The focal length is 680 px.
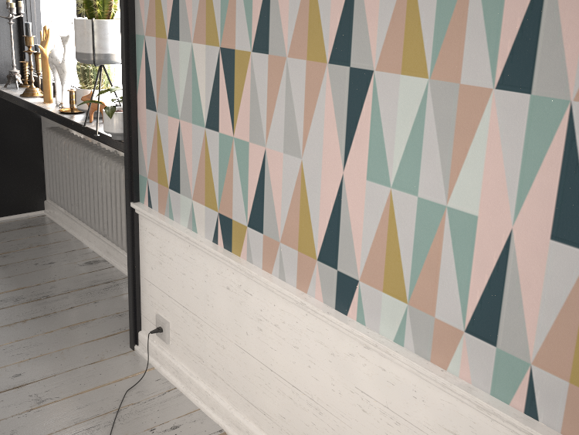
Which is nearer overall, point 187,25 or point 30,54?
point 187,25

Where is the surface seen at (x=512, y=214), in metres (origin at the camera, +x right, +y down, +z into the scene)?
(0.41, -0.01, 1.27)

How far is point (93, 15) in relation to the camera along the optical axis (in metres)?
2.50

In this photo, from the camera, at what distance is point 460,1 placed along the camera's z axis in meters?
1.27

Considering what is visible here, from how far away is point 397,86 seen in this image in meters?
1.42

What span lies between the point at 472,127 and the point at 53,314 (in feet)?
7.13

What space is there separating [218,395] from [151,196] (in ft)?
2.34

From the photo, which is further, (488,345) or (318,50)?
(318,50)

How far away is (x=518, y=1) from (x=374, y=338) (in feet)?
2.59

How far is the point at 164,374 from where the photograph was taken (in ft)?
8.13

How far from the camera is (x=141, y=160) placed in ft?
7.88

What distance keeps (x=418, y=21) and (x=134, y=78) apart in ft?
4.12

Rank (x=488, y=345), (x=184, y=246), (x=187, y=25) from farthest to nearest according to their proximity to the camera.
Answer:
(x=184, y=246)
(x=187, y=25)
(x=488, y=345)

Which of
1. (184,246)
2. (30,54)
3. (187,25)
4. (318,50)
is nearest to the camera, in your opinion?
(318,50)

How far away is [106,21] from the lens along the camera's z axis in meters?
2.46

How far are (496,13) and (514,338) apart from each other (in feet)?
1.98

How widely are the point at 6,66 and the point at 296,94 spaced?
266cm

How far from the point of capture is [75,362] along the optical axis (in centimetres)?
255

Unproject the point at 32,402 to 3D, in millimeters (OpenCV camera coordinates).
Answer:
(-863, 617, 2300)

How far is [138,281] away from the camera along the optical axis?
101 inches

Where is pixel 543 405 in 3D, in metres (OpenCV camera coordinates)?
(0.47, 0.35, 1.29)

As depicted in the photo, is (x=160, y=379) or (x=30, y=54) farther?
(x=30, y=54)

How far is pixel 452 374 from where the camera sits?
145cm
